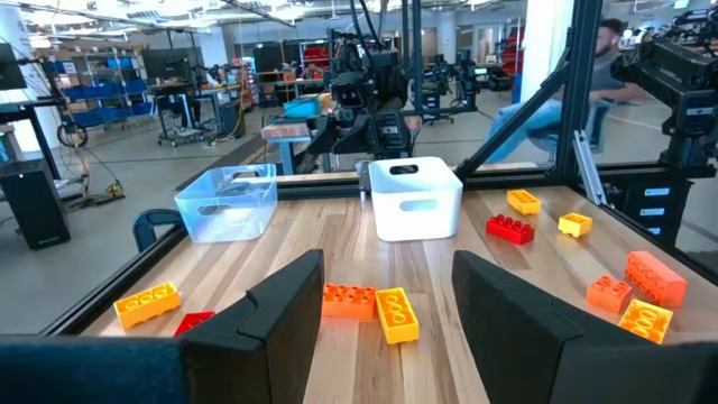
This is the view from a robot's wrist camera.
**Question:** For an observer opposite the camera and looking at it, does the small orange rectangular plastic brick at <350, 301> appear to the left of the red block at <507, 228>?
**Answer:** No

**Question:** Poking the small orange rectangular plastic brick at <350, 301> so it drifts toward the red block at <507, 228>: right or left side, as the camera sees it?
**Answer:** Left

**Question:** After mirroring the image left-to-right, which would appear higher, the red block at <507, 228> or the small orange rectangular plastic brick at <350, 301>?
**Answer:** The red block

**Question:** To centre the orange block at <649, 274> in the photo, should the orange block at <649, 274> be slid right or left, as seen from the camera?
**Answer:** Left

